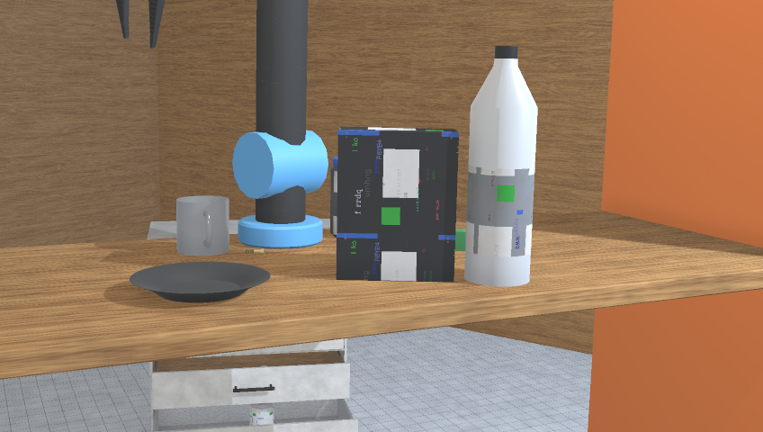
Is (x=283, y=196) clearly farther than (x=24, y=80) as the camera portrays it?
No

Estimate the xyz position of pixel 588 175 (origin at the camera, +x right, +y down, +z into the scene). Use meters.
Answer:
(0.850, -0.168, 3.680)

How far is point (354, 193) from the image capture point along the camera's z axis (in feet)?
3.864

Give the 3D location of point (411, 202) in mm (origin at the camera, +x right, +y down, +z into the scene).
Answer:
(40, -18, 1180)

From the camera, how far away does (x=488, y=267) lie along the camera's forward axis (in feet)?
3.868

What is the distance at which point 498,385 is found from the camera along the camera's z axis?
3.379m

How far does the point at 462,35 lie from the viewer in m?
3.914

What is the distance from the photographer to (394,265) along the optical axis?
1.193 meters

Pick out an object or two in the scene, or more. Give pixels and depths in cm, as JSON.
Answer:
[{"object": "box", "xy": [397, 203], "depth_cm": 118.0}, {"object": "mug", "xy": [202, 225], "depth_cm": 132.2}]

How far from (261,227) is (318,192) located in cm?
307.0

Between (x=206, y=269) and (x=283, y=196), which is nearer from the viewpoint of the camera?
(x=206, y=269)

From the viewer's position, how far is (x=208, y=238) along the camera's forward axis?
129.4 centimetres

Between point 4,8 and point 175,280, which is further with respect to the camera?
point 4,8

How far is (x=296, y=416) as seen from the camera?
3.001 metres

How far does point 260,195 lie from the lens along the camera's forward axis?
4.553ft

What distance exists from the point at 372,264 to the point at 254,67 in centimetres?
353.7

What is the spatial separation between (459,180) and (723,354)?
97.95 inches

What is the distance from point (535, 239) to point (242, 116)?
3344mm
